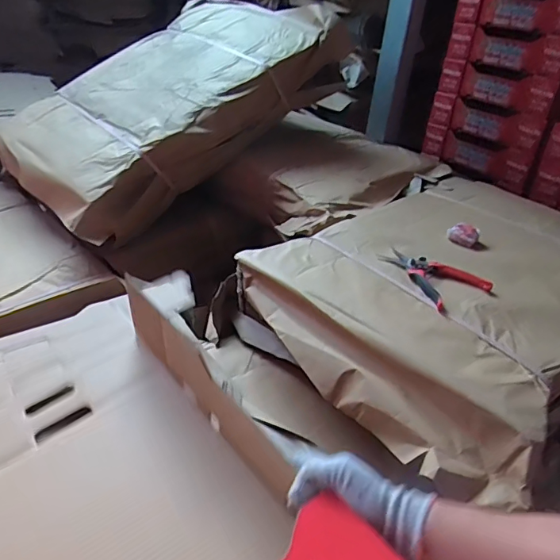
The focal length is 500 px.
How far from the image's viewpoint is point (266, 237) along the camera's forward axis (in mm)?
1248

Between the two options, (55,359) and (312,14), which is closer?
(55,359)

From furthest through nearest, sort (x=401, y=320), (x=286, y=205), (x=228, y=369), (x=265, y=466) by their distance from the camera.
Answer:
(x=286, y=205) → (x=228, y=369) → (x=401, y=320) → (x=265, y=466)

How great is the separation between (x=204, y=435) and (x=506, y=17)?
1.25 m

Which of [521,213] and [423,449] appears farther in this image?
[521,213]

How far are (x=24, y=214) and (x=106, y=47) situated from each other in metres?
1.59

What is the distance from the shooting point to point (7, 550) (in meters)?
0.51

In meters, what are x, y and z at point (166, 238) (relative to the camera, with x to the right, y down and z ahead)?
(-0.255, -0.093, 1.132)

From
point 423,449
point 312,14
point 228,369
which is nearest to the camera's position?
point 423,449

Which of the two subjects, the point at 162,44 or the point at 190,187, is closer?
the point at 190,187

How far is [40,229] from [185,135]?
1.276 feet

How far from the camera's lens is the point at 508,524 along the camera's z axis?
14.71 inches

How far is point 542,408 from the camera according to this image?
61.2 cm

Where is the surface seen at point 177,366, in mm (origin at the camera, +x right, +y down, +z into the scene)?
(-131, 111, 643)

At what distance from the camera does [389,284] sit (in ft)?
2.67

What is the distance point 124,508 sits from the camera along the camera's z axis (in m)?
0.55

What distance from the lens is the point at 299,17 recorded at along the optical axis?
4.166 feet

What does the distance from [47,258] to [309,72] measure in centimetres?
75.8

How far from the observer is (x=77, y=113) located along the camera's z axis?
1207mm

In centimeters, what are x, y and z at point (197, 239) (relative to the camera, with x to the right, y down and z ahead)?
(-19.1, -9.5, 117.4)

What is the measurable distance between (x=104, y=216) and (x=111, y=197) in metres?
0.04

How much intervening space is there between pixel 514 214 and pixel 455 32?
632mm

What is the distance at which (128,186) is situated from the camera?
104.3 centimetres
